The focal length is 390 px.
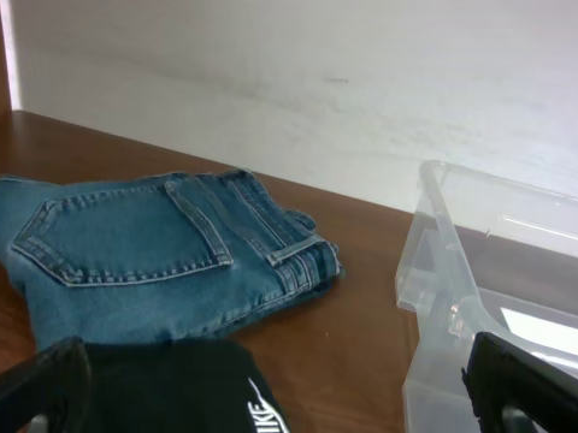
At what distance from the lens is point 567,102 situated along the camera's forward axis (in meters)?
0.521

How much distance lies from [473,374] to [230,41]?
567 mm

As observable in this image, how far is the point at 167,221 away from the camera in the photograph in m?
0.355

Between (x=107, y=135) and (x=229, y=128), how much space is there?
0.212 m

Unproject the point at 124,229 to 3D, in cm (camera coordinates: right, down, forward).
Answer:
(-13.9, 1.1, 32.8)

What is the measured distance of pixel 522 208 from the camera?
41.5cm

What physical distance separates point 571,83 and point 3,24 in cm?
83.5

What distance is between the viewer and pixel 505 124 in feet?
1.792

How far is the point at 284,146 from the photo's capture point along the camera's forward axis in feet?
2.021

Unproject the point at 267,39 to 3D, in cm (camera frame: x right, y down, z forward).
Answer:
(-3.0, -25.2, 55.3)

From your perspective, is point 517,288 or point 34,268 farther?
point 517,288

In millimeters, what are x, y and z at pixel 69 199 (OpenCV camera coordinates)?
(-196, -16, 344)

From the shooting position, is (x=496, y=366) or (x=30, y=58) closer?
(x=496, y=366)

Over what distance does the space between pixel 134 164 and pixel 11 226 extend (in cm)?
28.1

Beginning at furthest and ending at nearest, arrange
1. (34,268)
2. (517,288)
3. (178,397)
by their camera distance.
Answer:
1. (517,288)
2. (34,268)
3. (178,397)

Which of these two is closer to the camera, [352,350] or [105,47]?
[352,350]

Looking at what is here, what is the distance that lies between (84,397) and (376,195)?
0.569 meters

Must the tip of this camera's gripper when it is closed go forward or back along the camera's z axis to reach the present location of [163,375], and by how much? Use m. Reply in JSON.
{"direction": "forward", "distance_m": 0.152}

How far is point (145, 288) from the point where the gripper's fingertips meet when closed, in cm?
21.9

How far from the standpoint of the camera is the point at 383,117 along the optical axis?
0.571 m

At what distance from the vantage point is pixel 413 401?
0.285 metres

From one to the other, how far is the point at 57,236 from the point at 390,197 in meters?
0.472

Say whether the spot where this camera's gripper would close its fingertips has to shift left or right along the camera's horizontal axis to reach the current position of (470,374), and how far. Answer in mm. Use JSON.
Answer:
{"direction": "right", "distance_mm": 47}

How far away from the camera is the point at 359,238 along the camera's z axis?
0.522 metres

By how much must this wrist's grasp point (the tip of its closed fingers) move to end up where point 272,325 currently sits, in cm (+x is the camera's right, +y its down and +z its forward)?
(-1.2, 6.3, 25.5)

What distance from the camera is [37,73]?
63.6 centimetres

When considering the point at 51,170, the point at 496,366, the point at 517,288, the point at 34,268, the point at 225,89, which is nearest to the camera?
the point at 496,366
